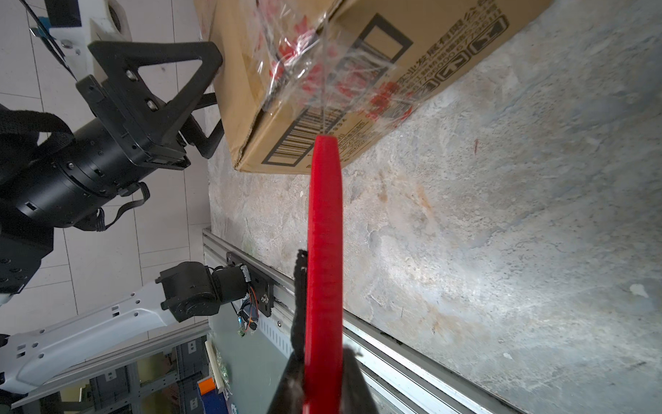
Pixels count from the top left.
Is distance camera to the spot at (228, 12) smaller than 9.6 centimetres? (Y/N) N.
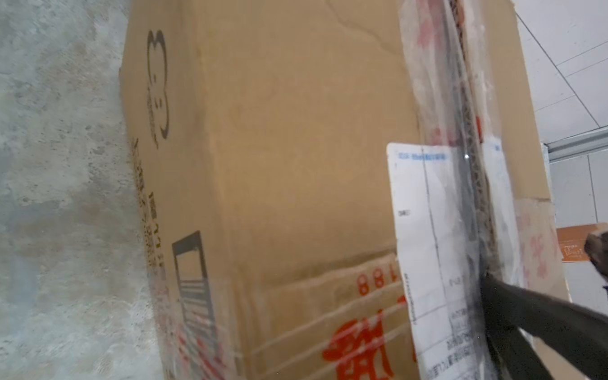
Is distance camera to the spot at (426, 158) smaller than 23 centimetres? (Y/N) Y.
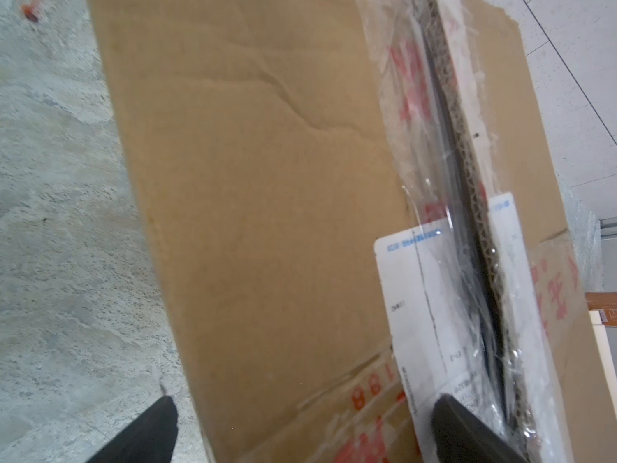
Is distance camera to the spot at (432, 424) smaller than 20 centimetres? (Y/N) Y.
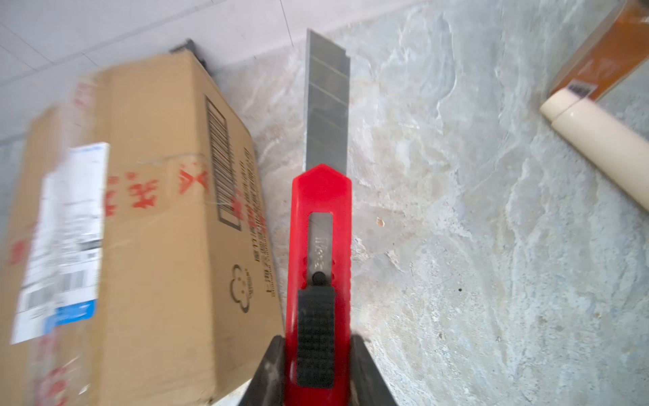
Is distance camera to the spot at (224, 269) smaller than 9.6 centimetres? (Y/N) N.
